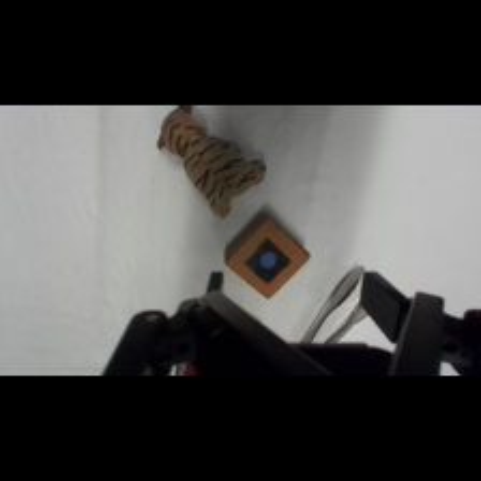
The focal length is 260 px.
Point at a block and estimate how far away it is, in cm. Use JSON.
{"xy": [265, 254], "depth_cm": 36.8}
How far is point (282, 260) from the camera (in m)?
0.373
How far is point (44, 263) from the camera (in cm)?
38.5
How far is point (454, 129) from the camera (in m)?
0.382
